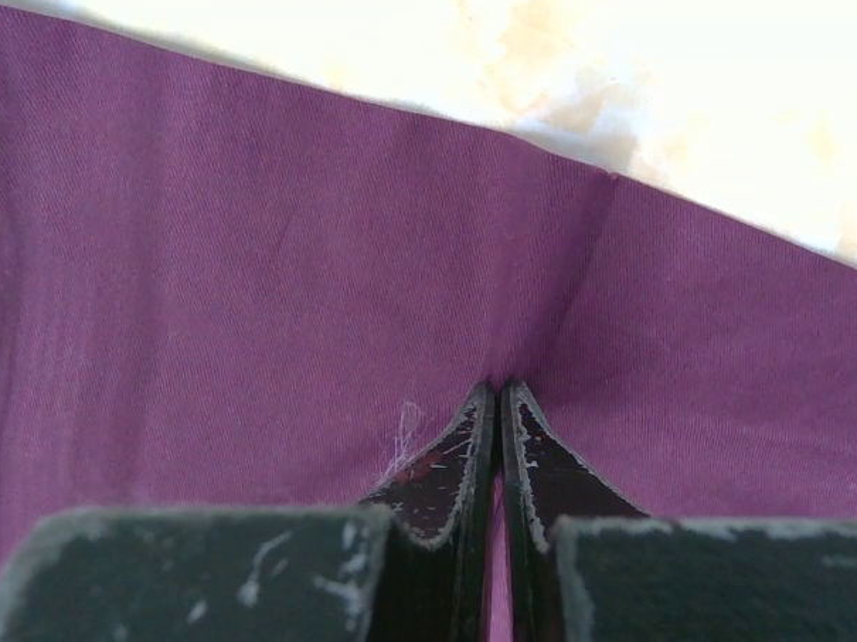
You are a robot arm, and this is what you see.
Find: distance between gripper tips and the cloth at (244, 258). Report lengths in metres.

0.066 metres

